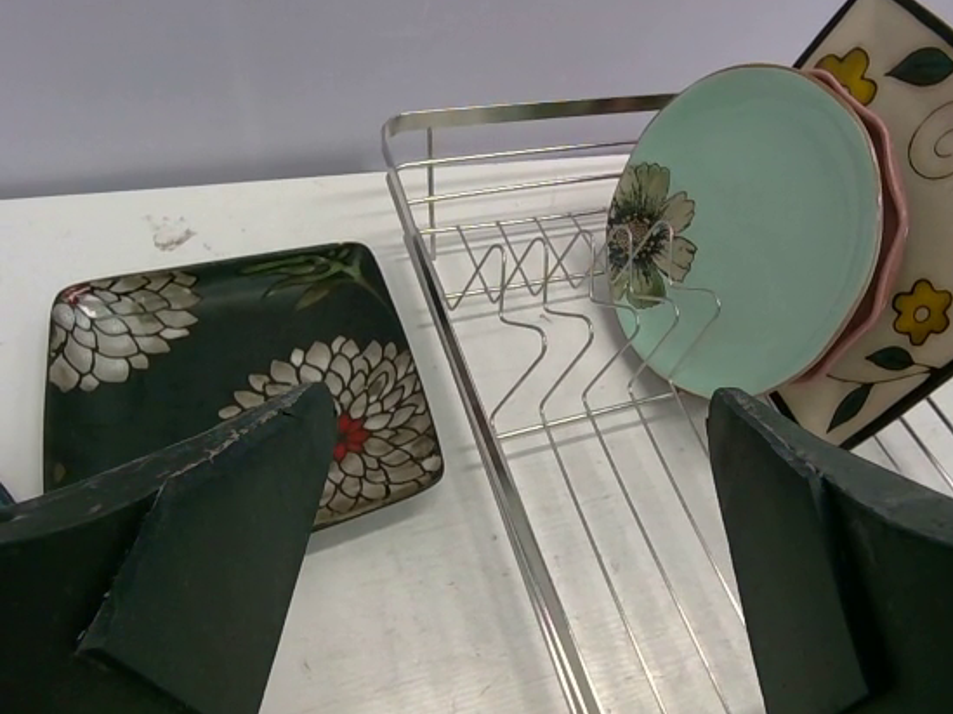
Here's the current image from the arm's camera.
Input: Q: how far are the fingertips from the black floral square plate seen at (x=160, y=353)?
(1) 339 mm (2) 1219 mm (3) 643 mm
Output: (1) 339 mm
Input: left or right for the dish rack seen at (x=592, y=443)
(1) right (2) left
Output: (1) right
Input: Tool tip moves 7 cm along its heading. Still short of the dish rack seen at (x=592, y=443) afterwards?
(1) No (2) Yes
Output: (2) Yes
